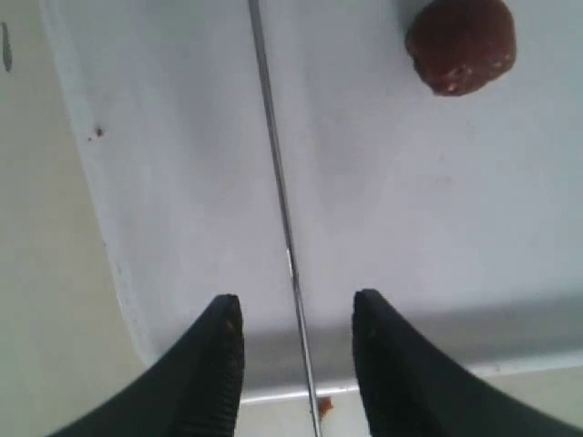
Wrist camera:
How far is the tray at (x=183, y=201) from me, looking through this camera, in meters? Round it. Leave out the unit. 0.14
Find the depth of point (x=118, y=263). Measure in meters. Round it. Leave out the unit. 0.14
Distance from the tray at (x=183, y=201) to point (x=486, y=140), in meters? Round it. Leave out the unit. 0.09
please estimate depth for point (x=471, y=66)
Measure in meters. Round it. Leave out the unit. 0.11
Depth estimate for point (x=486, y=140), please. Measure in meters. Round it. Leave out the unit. 0.13
